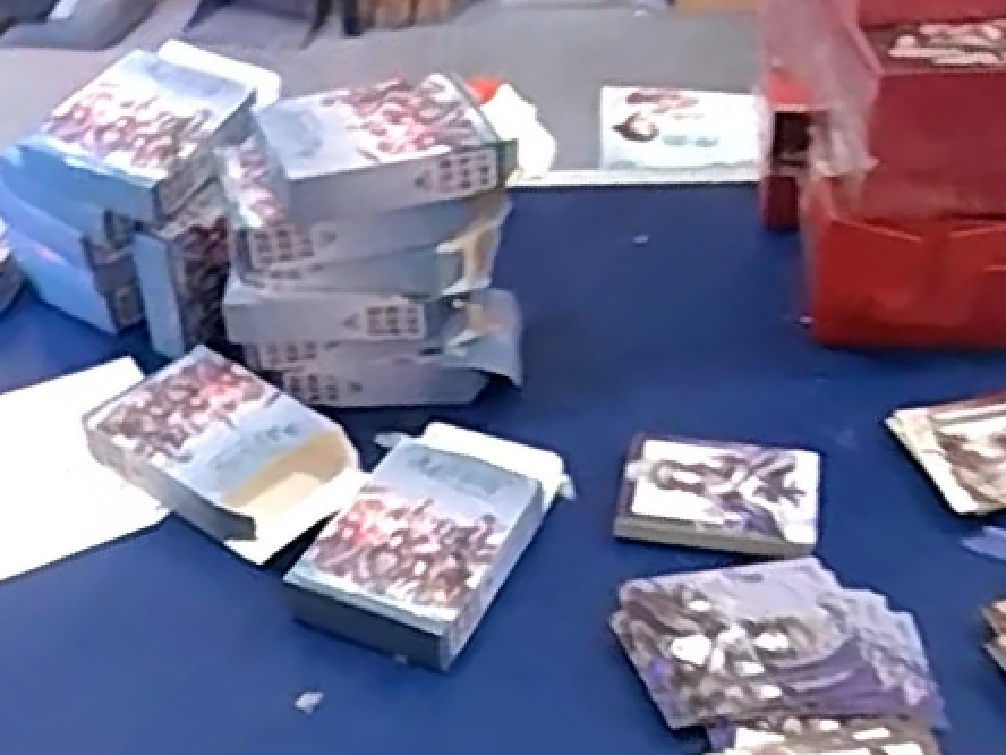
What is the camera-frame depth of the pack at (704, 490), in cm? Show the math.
Opposite edges: (620, 486), (820, 506)
Actual size across the line of sight ≈ 9.5 cm
Size in pixels = √((820 - 620)² + (506 - 486)²) = 201 px
Focal length ≈ 1350 px
Depth = focal length × actual size / size in pixels = 1350 × 9.5 / 201 = 63.8 cm
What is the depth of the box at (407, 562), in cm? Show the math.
Opposite edges: (484, 435), (356, 643)
Actual size across the line of sight ≈ 11.0 cm
Size in pixels = √((484 - 356)² + (643 - 435)²) = 244 px
Depth = focal length × actual size / size in pixels = 1350 × 11.0 / 244 = 60.9 cm
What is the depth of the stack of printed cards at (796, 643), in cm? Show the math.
Opposite edges: (617, 641), (921, 637)
Actual size across the line of sight ≈ 12.7 cm
Size in pixels = √((921 - 617)² + (641 - 637)²) = 304 px
Depth = focal length × actual size / size in pixels = 1350 × 12.7 / 304 = 56.4 cm
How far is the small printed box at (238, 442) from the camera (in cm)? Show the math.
Opposite edges: (126, 388), (326, 518)
Actual size across the line of sight ≈ 11.5 cm
Size in pixels = √((326 - 126)² + (518 - 388)²) = 239 px
Depth = focal length × actual size / size in pixels = 1350 × 11.5 / 239 = 65.0 cm
